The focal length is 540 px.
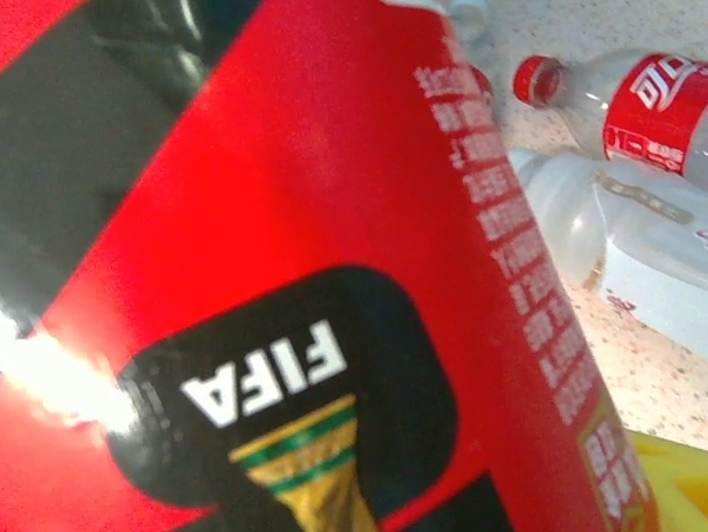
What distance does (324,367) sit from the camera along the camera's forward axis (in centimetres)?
5.0

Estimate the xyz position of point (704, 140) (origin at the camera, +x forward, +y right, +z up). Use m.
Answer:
(0.229, 0.154, 0.055)

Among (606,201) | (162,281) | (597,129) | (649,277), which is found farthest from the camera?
(597,129)

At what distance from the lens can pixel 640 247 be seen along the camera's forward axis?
0.716ft

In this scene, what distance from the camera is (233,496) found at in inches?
1.93

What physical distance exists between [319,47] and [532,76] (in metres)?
0.304

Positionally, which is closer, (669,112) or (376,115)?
(376,115)

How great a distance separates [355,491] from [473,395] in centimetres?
1.5

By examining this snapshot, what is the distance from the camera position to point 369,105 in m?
0.055

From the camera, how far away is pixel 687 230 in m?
0.208

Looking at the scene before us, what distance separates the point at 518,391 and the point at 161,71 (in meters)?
0.047

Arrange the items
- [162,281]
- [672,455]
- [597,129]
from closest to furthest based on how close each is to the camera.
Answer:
[162,281] < [672,455] < [597,129]

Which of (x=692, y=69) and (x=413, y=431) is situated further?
(x=692, y=69)

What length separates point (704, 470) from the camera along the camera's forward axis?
7.0cm

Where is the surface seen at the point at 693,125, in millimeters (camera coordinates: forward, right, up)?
(232, 152, 63)

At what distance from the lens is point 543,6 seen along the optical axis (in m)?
0.407

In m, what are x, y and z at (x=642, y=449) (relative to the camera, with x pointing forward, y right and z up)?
(0.078, 0.042, -0.027)

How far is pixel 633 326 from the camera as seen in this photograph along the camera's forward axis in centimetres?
26.4

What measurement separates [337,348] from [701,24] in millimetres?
378

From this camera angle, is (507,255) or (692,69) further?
(692,69)

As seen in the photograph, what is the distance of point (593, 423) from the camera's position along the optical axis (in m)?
0.063

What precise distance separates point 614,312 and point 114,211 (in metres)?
0.274

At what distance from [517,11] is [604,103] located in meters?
0.195
